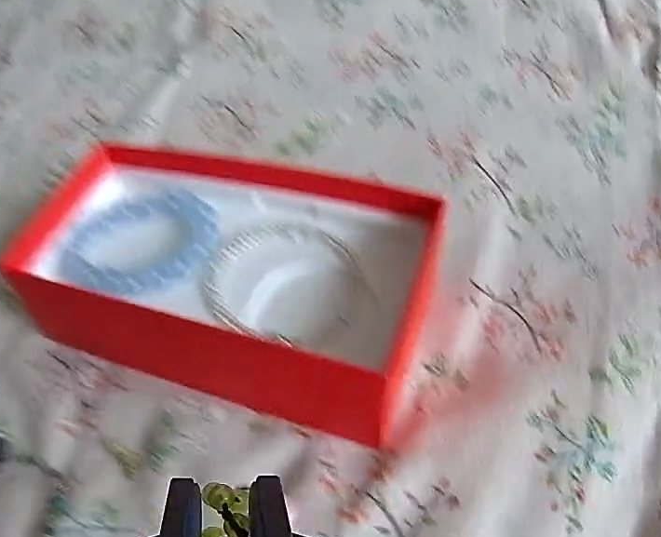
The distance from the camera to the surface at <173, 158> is 273 millimeters.
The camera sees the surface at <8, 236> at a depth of 307 millimeters.
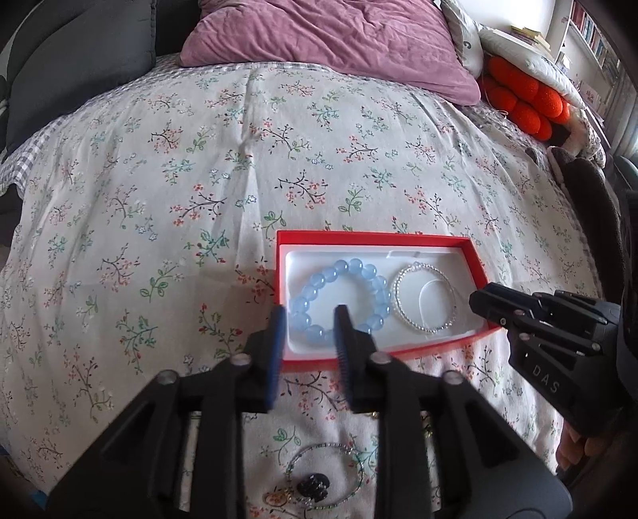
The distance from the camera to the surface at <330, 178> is 274 millimeters.
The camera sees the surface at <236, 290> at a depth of 196 millimeters.
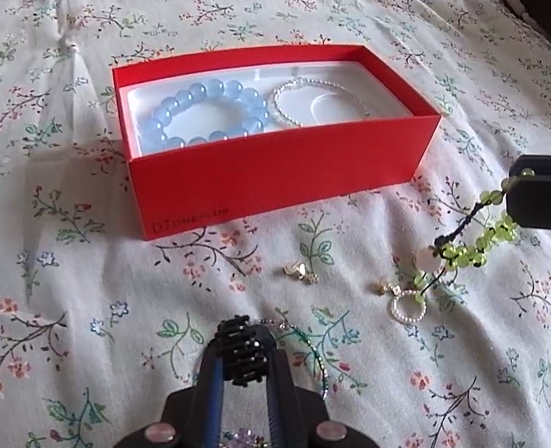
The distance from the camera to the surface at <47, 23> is 293 millimeters.
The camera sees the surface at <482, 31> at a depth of 442 millimeters.
